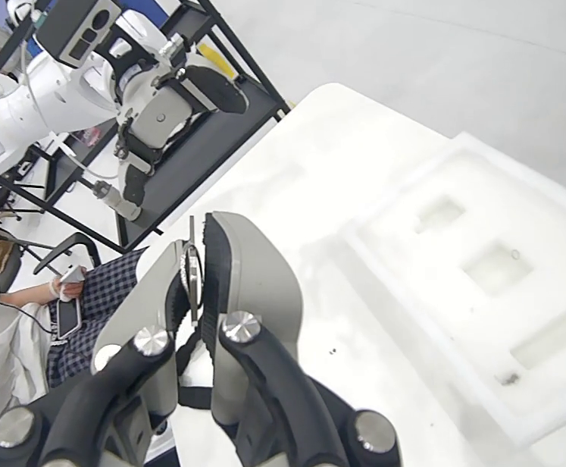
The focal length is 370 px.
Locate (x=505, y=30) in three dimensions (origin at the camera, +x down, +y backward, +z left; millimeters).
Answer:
(-784, -1523, -855)

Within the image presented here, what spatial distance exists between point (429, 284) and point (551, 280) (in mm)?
112

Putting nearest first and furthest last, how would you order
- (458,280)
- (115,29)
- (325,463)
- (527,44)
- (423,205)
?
1. (325,463)
2. (115,29)
3. (458,280)
4. (423,205)
5. (527,44)

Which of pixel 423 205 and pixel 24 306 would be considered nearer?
pixel 423 205

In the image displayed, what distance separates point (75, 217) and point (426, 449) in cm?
294.6

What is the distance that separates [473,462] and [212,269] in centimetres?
39.9

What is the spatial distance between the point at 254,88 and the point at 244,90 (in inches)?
2.34

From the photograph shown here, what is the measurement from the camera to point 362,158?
0.64 meters

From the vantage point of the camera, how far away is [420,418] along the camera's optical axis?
16.34 inches

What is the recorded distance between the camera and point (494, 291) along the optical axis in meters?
0.42

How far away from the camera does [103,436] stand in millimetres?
60

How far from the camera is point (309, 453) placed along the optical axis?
6.3cm

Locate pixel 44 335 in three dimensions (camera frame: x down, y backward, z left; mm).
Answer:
(275, -856, 635)

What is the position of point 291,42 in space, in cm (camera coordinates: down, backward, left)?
(-123.4, -238.3, -4.8)

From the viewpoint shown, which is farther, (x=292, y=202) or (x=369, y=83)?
(x=369, y=83)

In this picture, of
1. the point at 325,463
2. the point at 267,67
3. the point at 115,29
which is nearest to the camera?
the point at 325,463

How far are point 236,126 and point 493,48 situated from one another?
1.04 metres

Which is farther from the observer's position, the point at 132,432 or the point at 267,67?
the point at 267,67

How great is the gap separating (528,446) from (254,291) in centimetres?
40.2

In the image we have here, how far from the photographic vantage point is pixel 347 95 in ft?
2.42

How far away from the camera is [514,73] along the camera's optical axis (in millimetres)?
1411

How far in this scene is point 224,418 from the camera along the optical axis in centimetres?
9.3

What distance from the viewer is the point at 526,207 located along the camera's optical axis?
442mm
